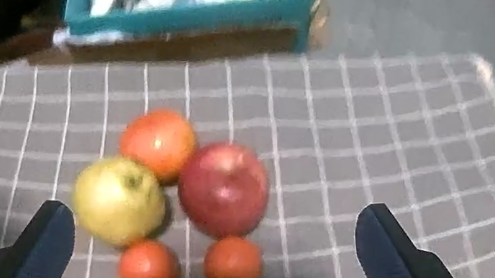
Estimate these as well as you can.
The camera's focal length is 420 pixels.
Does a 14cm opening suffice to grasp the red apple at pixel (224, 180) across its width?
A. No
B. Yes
B
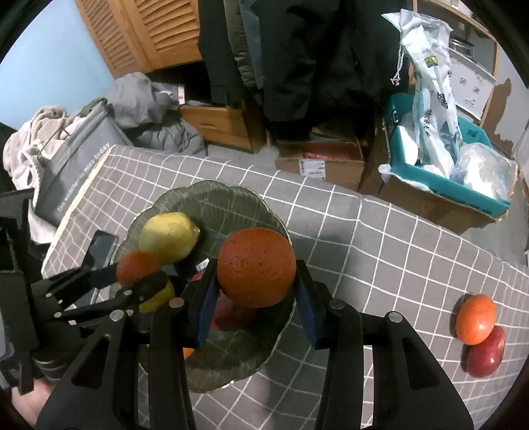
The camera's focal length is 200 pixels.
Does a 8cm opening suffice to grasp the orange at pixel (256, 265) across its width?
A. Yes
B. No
A
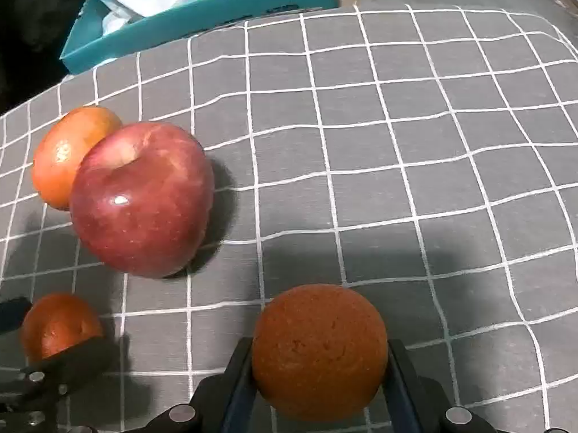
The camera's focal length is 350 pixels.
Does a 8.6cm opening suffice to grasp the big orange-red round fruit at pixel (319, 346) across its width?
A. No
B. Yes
B
